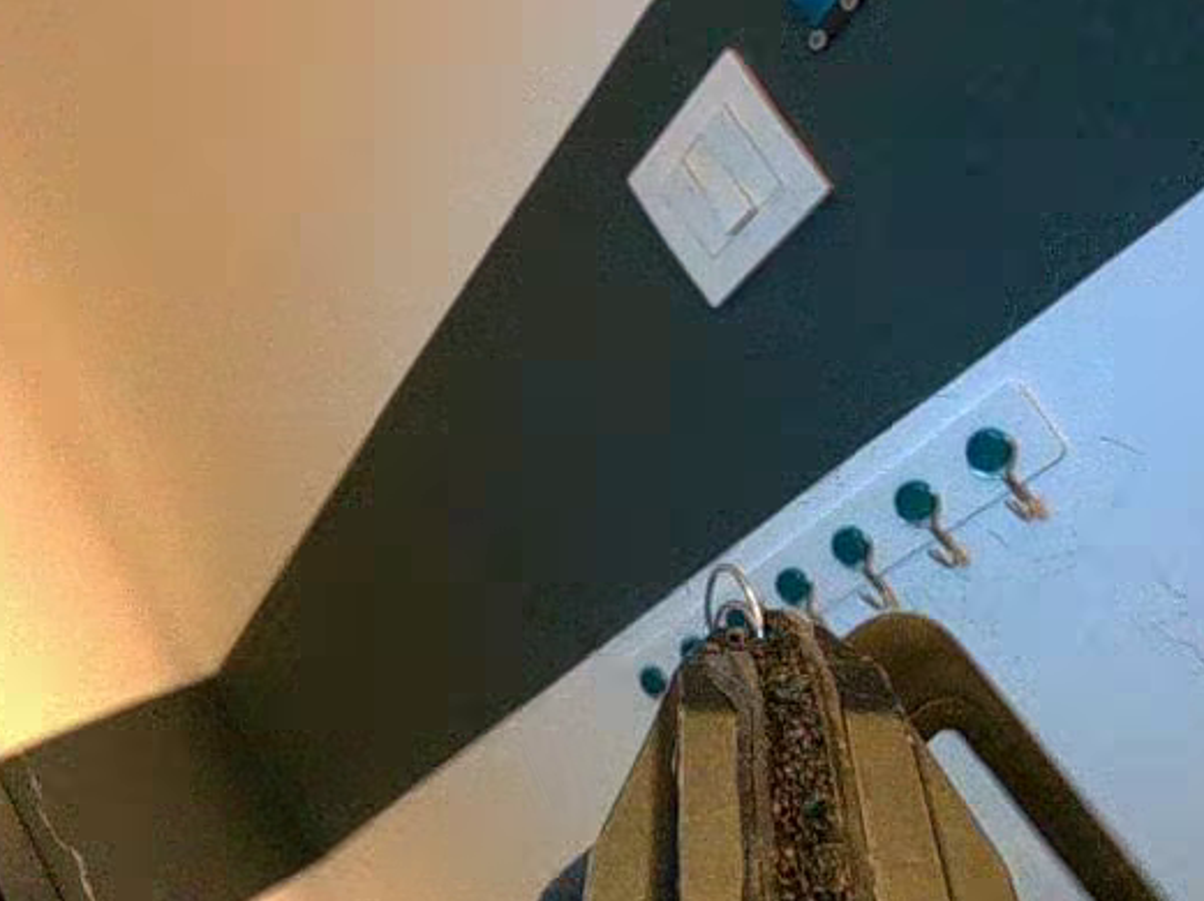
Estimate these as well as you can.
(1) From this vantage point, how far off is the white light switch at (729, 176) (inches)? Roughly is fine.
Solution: 16
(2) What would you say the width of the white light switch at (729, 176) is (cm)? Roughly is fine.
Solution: 7
